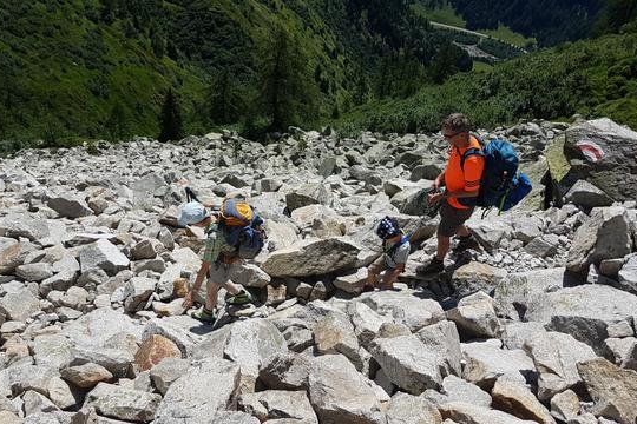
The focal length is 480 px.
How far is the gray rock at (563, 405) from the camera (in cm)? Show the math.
Endpoints: (551, 413), (579, 399)
True span ≈ 29.3 cm
Apparent span = √((579 − 551)² + (413 − 399)²) = 31 px
Depth = focal length × true span ÷ apparent span = 480 × 29.3 ÷ 31 = 453.7 cm
